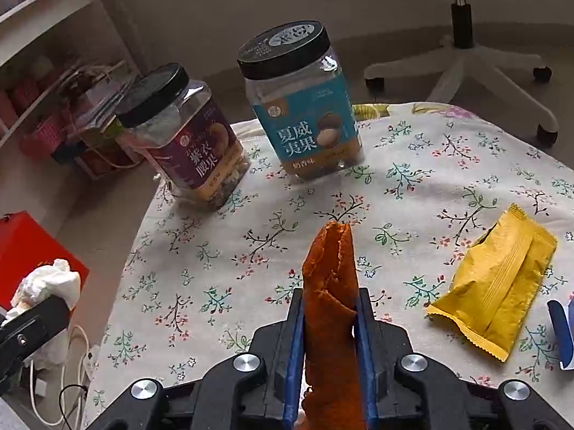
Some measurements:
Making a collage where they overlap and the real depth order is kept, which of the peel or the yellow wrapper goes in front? the peel
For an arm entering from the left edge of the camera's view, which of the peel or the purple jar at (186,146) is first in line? the purple jar
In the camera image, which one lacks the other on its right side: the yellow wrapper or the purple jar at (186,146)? the yellow wrapper
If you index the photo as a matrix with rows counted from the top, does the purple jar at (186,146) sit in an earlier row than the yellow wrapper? yes
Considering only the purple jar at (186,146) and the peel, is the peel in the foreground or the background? the foreground
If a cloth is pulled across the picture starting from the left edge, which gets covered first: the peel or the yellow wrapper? the peel
